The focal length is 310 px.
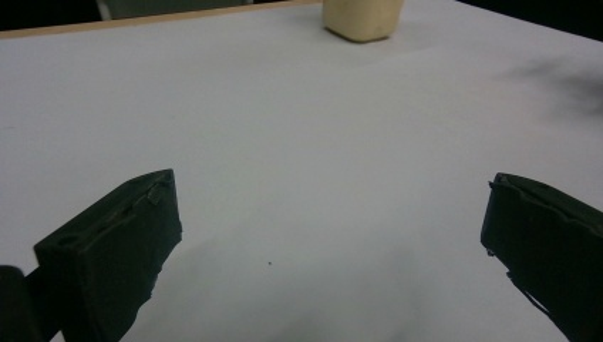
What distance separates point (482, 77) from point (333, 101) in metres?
0.20

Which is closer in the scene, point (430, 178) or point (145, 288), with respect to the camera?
point (145, 288)

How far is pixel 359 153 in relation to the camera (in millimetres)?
223

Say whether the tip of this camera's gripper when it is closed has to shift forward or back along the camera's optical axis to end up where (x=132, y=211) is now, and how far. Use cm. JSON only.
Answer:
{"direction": "back", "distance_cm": 4.2}

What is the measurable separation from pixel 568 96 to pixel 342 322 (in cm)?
36.9

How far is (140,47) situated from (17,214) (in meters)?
0.23

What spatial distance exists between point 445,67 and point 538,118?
117mm

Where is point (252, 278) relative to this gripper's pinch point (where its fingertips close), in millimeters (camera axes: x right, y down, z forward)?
(-33, 44, 32)

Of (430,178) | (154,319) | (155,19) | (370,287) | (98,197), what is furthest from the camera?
(155,19)

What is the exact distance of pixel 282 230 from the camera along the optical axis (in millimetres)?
167

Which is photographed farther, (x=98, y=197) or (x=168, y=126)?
(x=168, y=126)

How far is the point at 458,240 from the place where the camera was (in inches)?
6.78

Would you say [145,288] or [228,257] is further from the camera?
[228,257]

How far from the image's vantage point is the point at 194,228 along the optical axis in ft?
0.53

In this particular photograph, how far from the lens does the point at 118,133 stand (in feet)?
0.70

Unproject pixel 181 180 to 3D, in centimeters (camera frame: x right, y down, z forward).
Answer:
(-7.2, 0.6, 18.8)

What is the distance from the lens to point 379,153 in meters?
0.23

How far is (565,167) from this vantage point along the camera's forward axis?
0.767 feet

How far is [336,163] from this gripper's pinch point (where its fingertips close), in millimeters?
102

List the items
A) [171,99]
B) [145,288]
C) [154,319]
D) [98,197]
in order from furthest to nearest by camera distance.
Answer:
[171,99] → [98,197] → [154,319] → [145,288]

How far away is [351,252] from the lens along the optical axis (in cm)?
16.0

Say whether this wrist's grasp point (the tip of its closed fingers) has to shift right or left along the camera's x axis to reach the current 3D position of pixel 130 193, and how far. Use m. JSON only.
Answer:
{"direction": "left", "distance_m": 0.053}

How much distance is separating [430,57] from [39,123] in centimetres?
39.8

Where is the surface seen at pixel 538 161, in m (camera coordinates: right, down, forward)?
(0.185, -0.007, 0.237)

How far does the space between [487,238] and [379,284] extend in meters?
0.07

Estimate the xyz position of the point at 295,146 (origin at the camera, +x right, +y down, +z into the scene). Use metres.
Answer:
(-0.004, -0.018, 0.223)

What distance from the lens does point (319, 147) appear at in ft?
0.74
